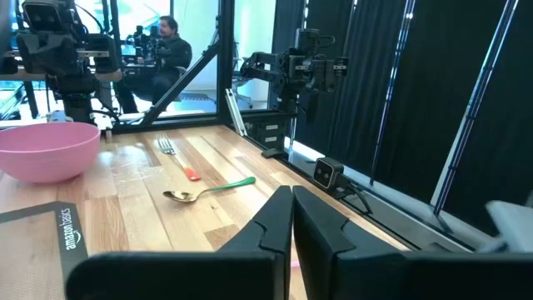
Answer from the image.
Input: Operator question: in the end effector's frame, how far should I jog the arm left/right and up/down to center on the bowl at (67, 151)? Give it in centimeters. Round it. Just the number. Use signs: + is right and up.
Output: (-32, -8)
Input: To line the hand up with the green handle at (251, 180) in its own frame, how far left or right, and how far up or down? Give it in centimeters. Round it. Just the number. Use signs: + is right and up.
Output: (-4, -17)
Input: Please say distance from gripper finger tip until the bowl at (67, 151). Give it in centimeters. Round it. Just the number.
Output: 43
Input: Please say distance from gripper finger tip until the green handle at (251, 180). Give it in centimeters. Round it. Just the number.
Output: 40
